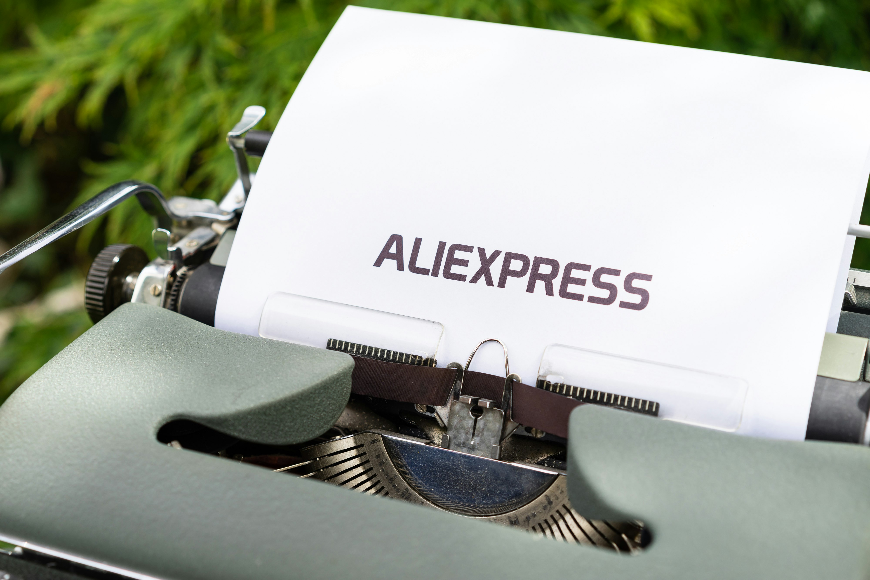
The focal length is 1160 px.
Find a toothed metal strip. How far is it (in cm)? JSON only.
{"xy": [601, 397], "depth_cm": 37.7}
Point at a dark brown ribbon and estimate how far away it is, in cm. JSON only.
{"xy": [472, 384], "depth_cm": 38.9}
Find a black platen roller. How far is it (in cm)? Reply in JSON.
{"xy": [201, 293], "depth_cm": 42.2}
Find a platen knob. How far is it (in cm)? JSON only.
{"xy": [112, 278], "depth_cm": 43.4}
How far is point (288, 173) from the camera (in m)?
0.42
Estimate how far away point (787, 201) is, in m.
0.38
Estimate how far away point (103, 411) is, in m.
0.35
